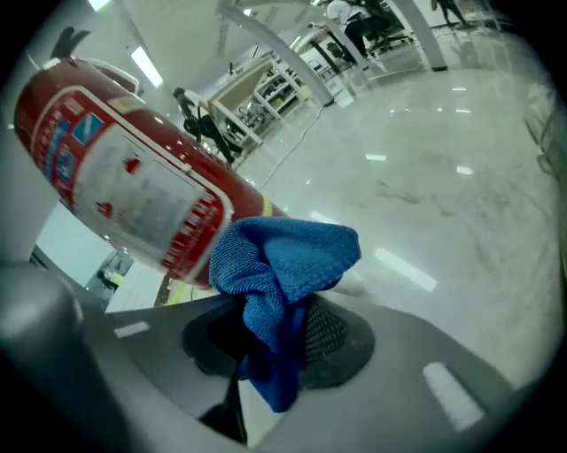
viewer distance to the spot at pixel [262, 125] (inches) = 124.1
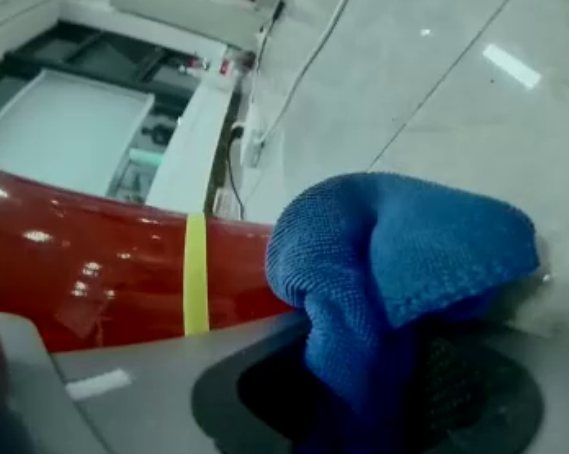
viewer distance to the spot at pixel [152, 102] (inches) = 82.6
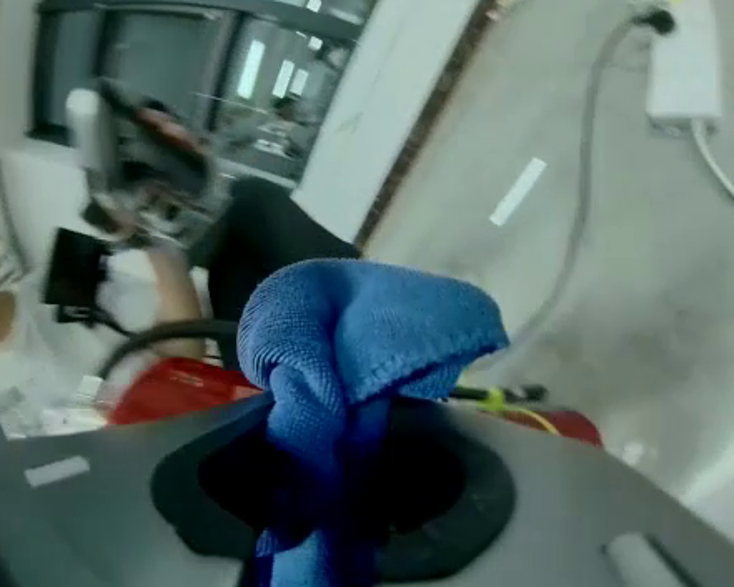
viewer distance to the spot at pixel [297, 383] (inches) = 2.9
